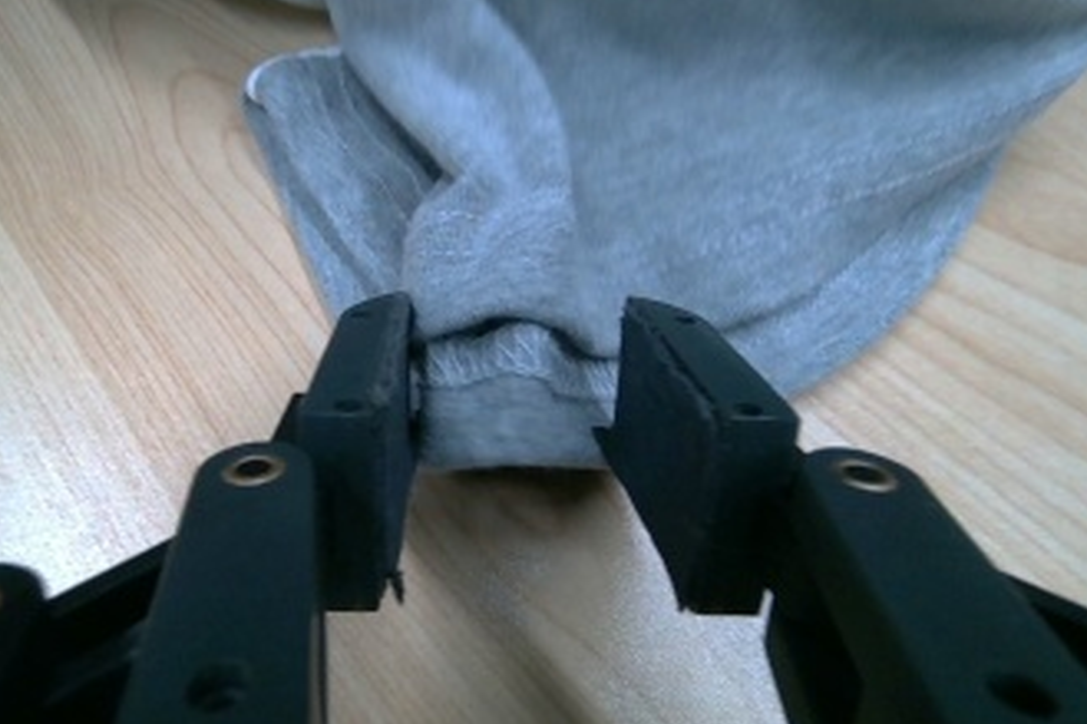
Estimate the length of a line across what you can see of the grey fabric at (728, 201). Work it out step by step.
Physical span ~ 13.5 cm
Endpoints: (285, 201), (979, 201)
Span in pixels = 979 - 285 = 694 px
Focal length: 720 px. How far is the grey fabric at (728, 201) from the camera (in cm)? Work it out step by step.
Depth = focal length * physical span / span in pixels = 720 * 13.5 / 694 = 14.0 cm
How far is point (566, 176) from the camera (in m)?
0.12
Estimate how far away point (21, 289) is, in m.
0.13
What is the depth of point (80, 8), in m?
0.17
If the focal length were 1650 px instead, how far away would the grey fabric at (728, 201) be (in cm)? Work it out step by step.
Depth = focal length * physical span / span in pixels = 1650 * 13.5 / 694 = 32.1 cm
